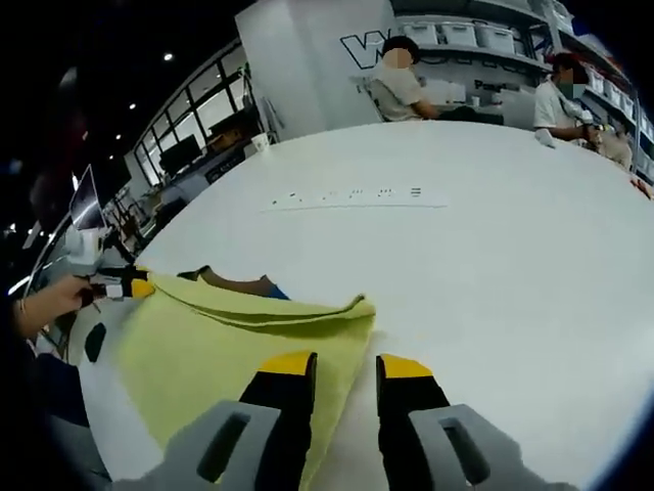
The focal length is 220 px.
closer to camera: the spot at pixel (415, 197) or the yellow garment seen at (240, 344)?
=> The yellow garment seen at (240, 344)
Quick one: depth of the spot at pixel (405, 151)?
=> Roughly 40.7 centimetres
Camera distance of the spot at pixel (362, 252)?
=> Roughly 21.7 centimetres
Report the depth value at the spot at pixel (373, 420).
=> Roughly 10.5 centimetres
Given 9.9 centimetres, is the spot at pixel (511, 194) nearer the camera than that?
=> Nope
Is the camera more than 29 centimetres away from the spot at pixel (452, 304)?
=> Nope
